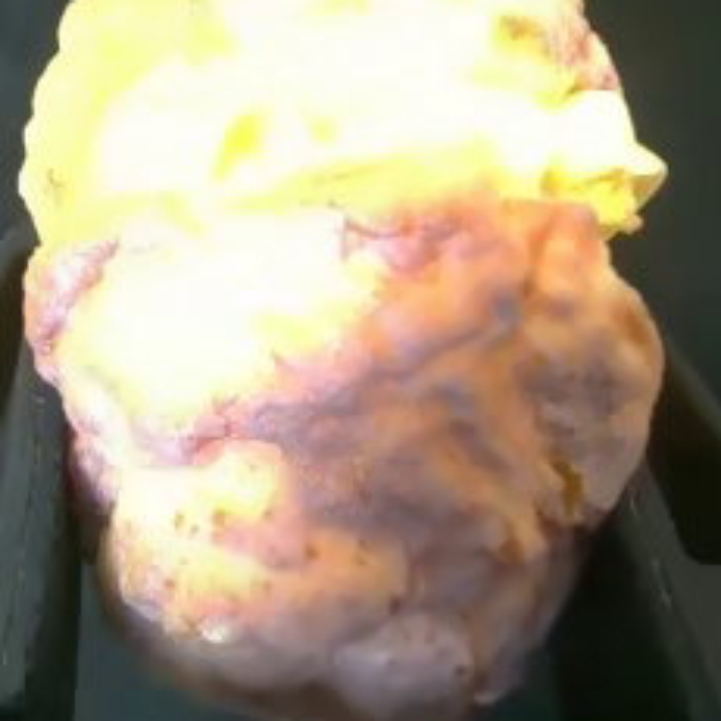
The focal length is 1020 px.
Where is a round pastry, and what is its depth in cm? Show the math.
Location: (338, 170)
Opposite edges: (27, 305), (648, 314)
Apparent span = sqrt((648 - 27)^2 + (314 - 305)^2) = 621 px
True span ≈ 5.2 cm
Distance from the camera = focal length * true span / apparent span = 1020 * 5.2 / 621 = 8.5 cm
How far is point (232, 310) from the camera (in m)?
0.078
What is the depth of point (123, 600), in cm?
8.2
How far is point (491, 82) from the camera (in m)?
0.086
